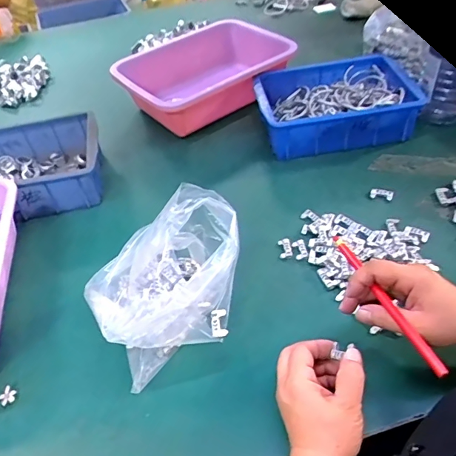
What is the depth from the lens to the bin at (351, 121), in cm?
76.1
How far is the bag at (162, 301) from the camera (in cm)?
48.1
